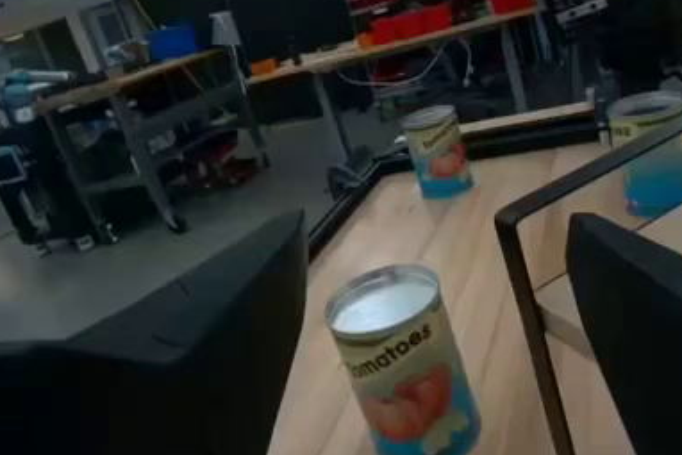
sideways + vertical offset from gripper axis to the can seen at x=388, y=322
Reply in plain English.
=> Move the gripper 1.6 centimetres to the left and 13.7 centimetres down.
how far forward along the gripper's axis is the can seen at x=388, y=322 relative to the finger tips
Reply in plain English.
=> Still 15.7 centimetres.
